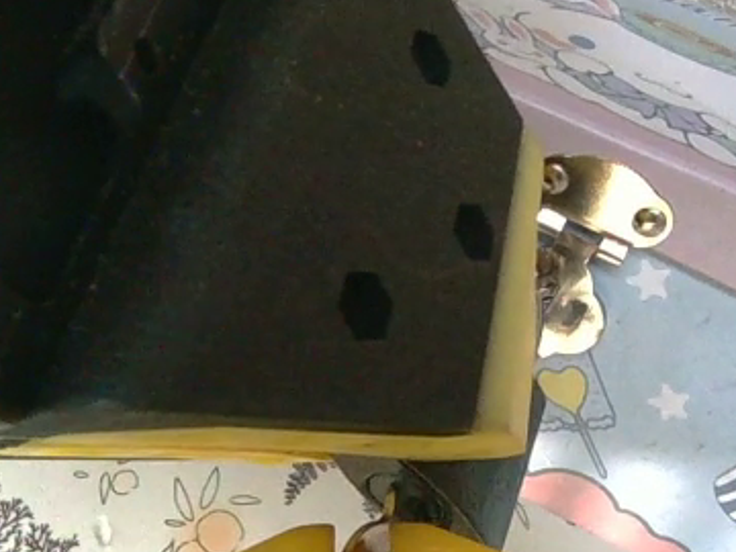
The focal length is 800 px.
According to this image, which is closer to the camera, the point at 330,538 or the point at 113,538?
the point at 330,538

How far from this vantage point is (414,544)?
84mm

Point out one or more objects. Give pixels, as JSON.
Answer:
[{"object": "gold latch", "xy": [604, 211]}]

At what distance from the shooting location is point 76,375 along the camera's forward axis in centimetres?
5.0

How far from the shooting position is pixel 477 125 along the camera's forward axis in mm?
78

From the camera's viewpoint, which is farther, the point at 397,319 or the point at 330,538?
the point at 330,538

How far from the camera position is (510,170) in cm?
8.1

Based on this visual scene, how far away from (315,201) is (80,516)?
0.14m

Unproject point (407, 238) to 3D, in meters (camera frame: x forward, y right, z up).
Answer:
(0.068, 0.003, 0.003)

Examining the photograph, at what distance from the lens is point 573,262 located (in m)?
0.13

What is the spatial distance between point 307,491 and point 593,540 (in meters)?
0.07

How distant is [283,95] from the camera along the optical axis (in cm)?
6.0

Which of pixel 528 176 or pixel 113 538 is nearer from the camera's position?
pixel 528 176

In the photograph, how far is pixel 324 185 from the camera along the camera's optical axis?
6.2 cm

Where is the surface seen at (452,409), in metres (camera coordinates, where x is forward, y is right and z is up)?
(0.069, 0.007, -0.011)

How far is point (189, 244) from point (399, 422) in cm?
2.2

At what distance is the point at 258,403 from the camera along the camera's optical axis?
0.174ft

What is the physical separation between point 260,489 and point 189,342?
141 mm
